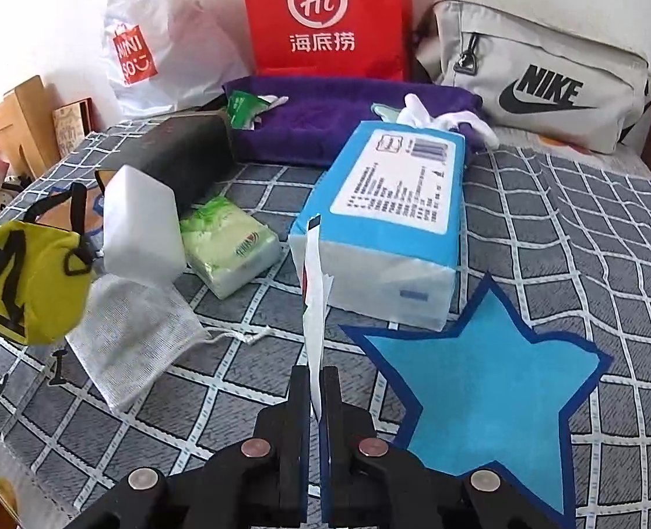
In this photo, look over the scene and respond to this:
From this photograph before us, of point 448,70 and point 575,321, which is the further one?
point 448,70

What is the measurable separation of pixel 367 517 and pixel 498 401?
129 mm

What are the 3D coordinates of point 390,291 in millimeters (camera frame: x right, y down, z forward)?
(35, 14, 192)

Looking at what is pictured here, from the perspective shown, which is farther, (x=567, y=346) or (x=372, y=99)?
(x=372, y=99)

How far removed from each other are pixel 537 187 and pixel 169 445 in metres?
0.365

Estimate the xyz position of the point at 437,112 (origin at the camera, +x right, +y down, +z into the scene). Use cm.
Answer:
(14.8, -20.1, 42.6)

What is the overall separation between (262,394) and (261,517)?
0.393 ft

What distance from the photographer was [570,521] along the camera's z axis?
109 mm

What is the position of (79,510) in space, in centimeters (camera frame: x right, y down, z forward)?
(-13.0, 12.9, 12.3)

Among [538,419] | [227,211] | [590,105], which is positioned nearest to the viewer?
[538,419]

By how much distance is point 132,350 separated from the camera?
0.662 feet

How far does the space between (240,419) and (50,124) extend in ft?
3.486

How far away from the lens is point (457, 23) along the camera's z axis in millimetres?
384

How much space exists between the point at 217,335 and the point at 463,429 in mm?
149

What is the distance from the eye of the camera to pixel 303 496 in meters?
0.065

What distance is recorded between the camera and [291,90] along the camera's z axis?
488mm

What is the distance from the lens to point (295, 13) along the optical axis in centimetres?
42.0

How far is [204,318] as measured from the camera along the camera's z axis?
22.0 cm

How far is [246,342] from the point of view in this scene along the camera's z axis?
0.660ft

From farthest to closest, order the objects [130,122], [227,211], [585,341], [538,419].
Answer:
[130,122]
[227,211]
[585,341]
[538,419]

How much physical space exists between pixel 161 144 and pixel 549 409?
341mm

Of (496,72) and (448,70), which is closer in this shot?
(496,72)

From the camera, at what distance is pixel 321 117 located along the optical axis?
430mm
